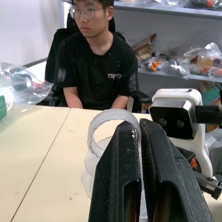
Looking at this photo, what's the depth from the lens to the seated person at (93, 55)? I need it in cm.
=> 89.3 centimeters
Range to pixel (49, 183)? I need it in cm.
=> 33.5 centimeters
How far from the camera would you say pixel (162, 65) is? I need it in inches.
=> 55.1 inches
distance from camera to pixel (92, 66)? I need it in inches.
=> 35.5 inches
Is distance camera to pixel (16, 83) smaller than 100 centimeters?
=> Yes
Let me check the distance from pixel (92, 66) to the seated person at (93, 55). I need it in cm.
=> 5.3 centimeters
